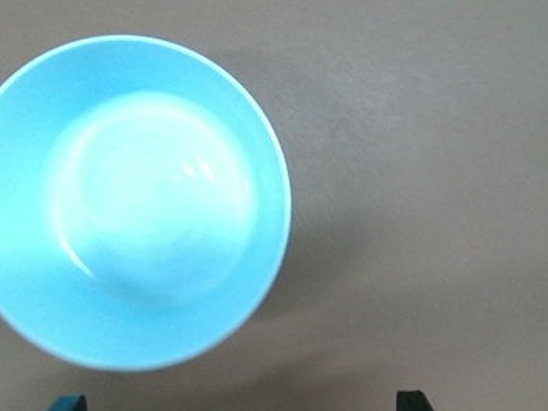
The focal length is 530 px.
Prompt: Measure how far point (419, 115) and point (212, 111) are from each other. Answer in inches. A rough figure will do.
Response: approx. 4 in

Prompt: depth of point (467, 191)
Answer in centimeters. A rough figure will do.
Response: approx. 24 cm

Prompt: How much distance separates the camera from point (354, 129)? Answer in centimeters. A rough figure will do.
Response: approx. 24 cm

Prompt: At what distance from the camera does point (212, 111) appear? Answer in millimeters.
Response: approx. 229 mm

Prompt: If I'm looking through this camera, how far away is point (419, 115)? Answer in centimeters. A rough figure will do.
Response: approx. 24 cm

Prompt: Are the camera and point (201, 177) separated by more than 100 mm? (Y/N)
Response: Y

